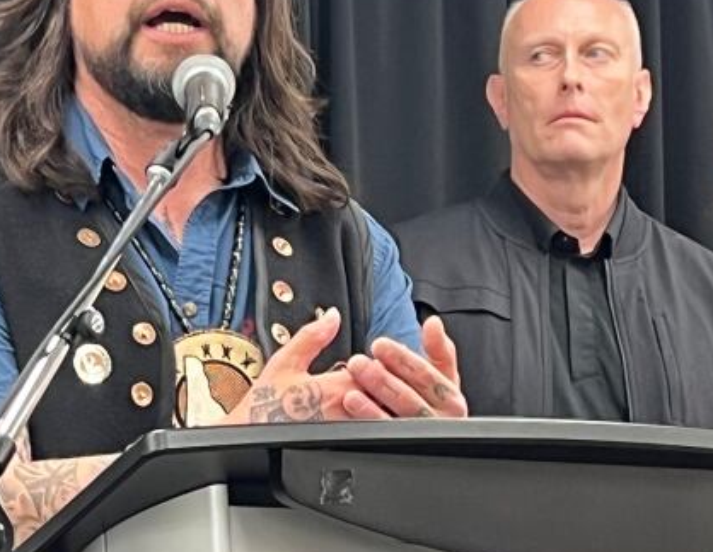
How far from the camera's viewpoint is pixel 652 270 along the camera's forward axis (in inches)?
118

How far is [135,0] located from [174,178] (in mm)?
674

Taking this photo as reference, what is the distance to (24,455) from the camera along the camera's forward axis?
5.69 feet

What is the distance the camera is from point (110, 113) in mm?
2111

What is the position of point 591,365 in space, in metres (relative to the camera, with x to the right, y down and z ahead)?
(0.35, 0.13, 2.86)

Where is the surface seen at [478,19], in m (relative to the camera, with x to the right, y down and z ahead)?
(0.23, -0.48, 3.63)

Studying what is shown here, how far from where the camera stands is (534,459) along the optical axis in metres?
1.28

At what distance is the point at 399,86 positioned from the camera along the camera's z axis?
3.57 m

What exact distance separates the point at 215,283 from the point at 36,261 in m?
0.20

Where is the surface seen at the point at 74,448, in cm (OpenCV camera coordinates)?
(-27, 16, 182)

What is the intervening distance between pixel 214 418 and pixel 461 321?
3.44 feet

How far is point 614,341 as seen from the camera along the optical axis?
2883 mm

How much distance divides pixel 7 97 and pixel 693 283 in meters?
1.32

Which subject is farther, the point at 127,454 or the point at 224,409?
the point at 224,409

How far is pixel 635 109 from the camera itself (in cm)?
315

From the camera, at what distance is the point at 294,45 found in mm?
2317

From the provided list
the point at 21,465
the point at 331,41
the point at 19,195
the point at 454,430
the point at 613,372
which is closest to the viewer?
the point at 454,430

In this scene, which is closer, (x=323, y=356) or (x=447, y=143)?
(x=323, y=356)

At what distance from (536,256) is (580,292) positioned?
9cm

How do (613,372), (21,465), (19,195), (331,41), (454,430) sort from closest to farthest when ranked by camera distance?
(454,430) < (21,465) < (19,195) < (613,372) < (331,41)

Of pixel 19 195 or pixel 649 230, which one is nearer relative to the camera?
pixel 19 195

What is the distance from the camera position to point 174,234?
202cm

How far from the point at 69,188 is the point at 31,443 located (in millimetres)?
277
